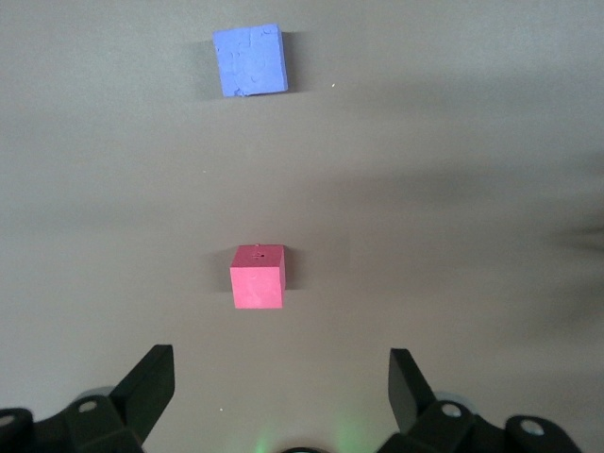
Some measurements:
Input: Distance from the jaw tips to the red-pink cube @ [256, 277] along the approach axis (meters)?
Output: 0.275
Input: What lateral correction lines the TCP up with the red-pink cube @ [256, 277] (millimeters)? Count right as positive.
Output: -49
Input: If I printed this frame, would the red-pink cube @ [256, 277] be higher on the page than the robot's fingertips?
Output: yes
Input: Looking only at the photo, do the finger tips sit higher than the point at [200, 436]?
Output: yes
